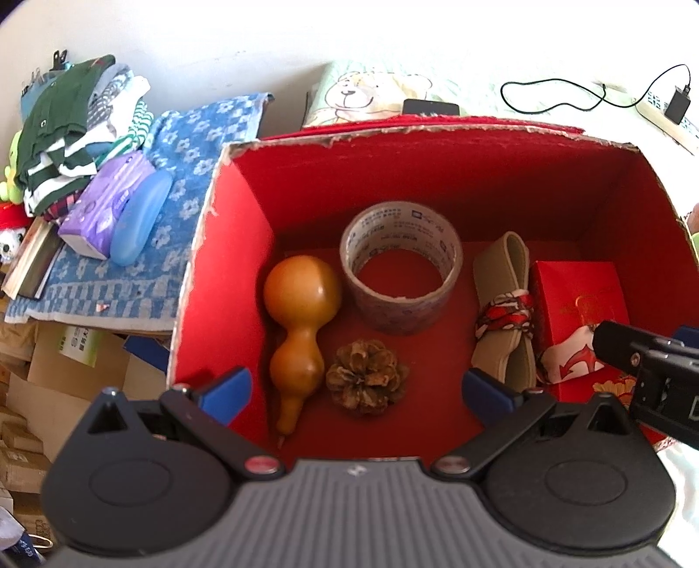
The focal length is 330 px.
If you slide a card upward over the picture from the bottom, which of the pine cone or the tape roll disappears sooner?
The pine cone.
Seen through the front of a slide of this image, which side holds the red box near (579, 198), right or left?
Right.
